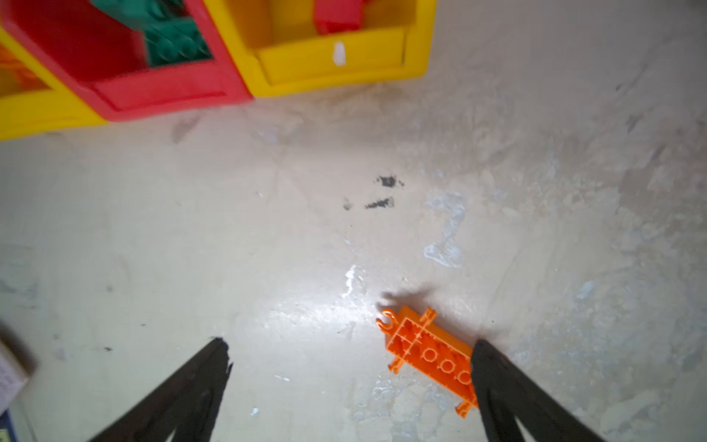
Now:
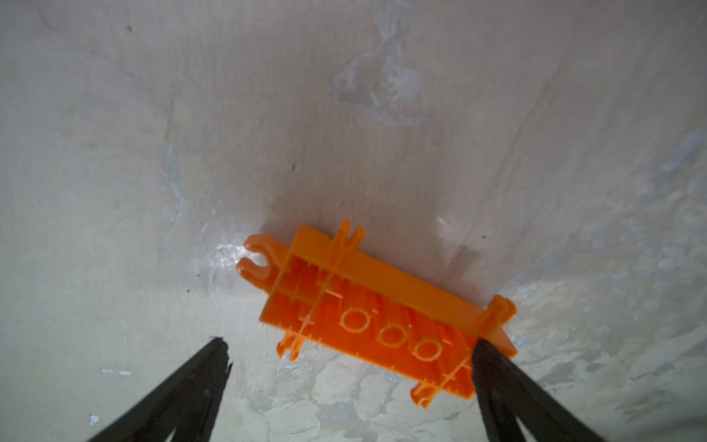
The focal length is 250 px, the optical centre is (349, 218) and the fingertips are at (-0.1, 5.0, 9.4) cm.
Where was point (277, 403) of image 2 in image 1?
[368, 415]
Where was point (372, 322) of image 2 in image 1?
[437, 357]
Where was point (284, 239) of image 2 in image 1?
[396, 311]
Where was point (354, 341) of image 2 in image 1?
[428, 367]
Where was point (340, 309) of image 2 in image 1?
[421, 349]
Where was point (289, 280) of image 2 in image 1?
[403, 330]
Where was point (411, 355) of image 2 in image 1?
[456, 379]
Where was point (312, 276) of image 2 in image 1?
[412, 329]
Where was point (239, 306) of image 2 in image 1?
[362, 345]
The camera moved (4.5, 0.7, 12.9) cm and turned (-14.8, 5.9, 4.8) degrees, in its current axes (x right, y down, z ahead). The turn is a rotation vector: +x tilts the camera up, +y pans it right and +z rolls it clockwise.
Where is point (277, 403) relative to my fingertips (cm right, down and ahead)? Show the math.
Match in image 1: (368, 415)
Lens distortion: small, but non-square pixels can throw off triangulation
Depth by eye ~ 14.6 cm
Right of the camera ~ -4.2 cm
Down from the camera ~ 10.2 cm
Offset = (right, down, depth) - fingertips = (-4.2, 10.2, 14.6) - (-0.1, 5.0, 9.4) = (-4.1, 5.2, 5.2) cm
Between the fingers? no
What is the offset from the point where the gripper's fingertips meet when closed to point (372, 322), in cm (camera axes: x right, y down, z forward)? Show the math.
Match in image 1: (437, 357)
Lens distortion: small, but non-square pixels can throw off triangulation
Depth by eye ~ 9.7 cm
Right of the camera ~ 0.9 cm
Down from the camera ~ 3.8 cm
Offset = (right, down, depth) - fingertips = (0.9, 3.8, 9.7) - (-0.1, 5.0, 9.4) = (1.0, -1.2, 0.3) cm
Between the fingers? maybe
